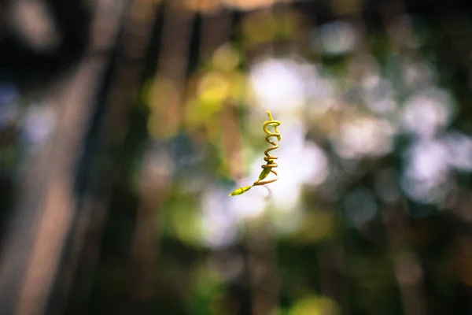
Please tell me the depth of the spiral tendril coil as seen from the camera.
The z-distance from the camera to the spiral tendril coil is 20.6 cm.
